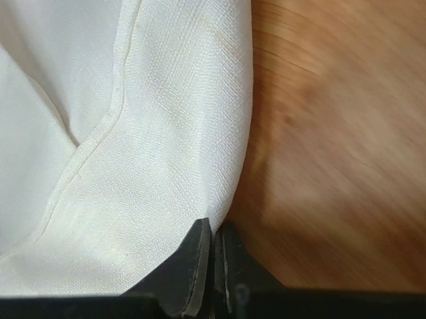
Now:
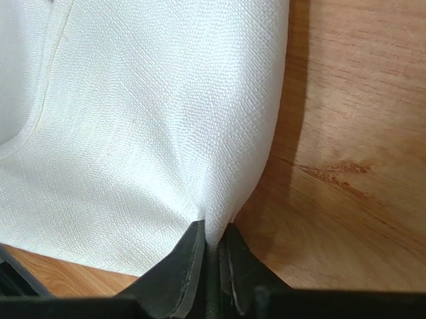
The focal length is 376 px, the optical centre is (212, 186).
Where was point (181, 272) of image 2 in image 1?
on the gripper
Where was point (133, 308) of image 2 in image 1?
on the gripper
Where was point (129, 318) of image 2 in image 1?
on the gripper
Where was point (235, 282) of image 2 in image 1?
on the gripper
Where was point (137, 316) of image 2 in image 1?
on the gripper
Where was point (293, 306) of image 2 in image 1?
on the gripper
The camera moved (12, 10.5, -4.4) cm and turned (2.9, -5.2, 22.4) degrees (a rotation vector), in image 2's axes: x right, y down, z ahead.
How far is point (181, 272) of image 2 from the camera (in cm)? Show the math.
Same point in image 1: it moves with the camera, so can't triangulate
Depth by eye ≈ 9.1 cm
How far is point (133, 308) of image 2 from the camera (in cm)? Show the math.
Same point in image 1: it moves with the camera, so can't triangulate
Depth by eye ≈ 3.6 cm
